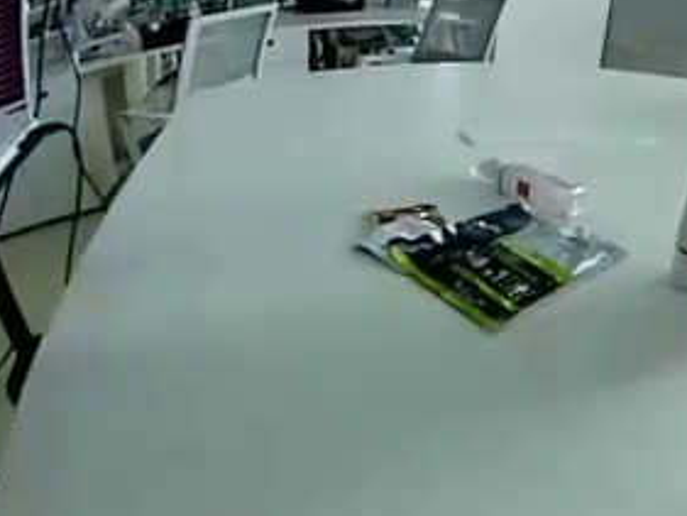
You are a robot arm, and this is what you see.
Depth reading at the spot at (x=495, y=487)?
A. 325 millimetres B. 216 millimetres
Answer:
B.
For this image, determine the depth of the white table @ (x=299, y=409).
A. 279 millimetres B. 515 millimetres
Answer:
A.
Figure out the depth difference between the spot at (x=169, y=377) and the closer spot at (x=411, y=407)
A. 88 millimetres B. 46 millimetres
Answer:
B.
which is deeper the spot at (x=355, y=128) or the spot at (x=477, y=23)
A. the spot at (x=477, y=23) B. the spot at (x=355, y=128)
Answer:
A.
